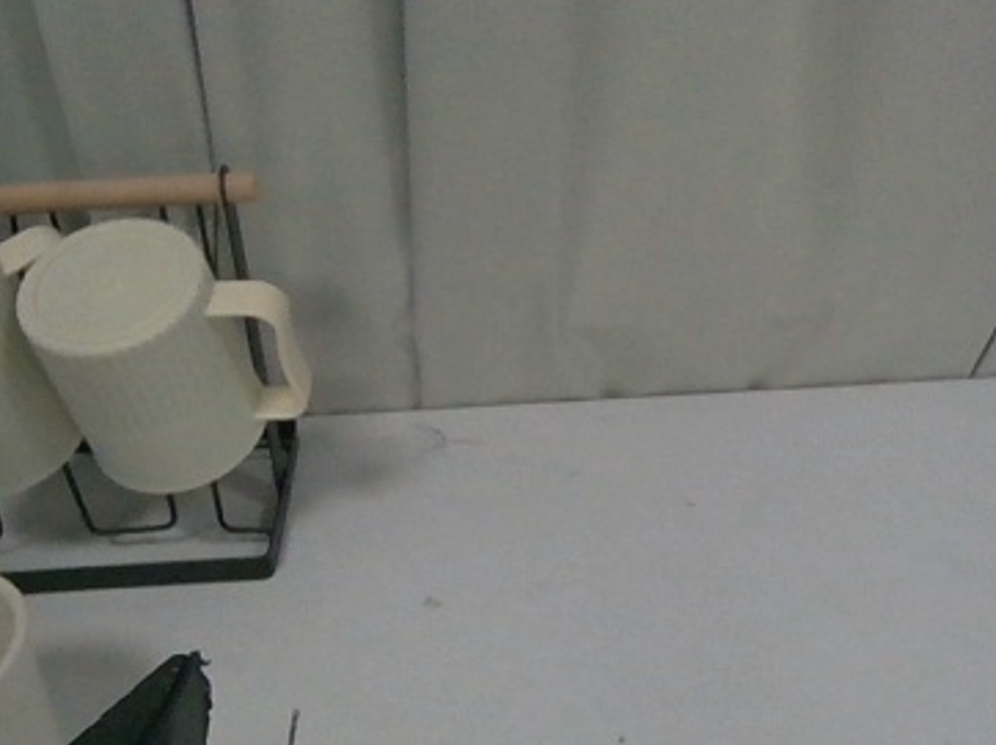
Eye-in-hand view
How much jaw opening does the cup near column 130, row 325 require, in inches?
3.7 inches or so.
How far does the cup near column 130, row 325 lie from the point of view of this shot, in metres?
Its depth is about 0.421 metres.
